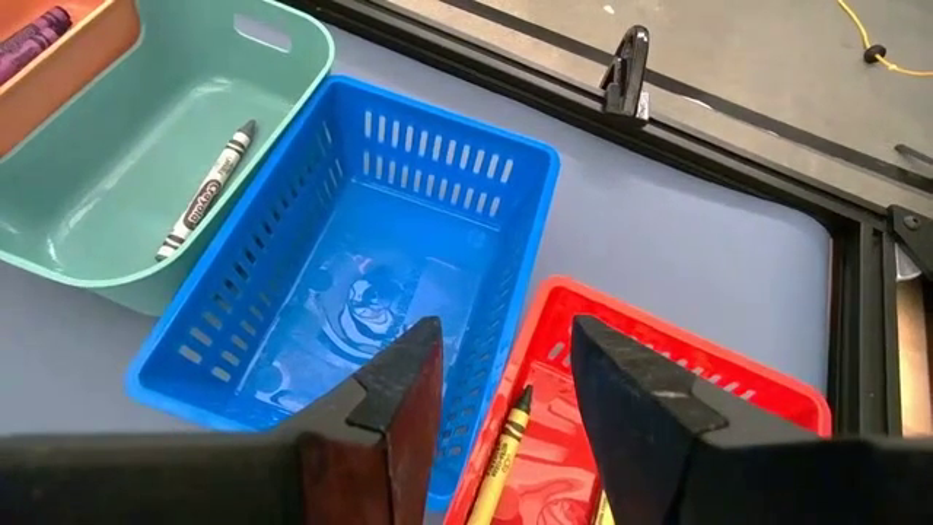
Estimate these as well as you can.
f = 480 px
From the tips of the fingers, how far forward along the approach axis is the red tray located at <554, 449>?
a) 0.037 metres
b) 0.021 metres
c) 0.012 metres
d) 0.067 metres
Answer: d
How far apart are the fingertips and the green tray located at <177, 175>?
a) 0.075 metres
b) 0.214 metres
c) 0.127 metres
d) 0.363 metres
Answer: b
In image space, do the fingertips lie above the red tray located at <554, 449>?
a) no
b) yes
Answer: b
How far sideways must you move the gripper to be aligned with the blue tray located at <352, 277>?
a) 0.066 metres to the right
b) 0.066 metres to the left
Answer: b
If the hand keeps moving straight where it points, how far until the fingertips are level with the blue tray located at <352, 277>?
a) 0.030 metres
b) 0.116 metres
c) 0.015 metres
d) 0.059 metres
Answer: b
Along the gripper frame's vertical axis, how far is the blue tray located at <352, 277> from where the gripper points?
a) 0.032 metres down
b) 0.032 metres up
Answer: a
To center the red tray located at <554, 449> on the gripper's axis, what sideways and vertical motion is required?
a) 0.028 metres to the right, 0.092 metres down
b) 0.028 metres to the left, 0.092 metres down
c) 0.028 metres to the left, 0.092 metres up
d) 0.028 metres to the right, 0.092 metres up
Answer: a
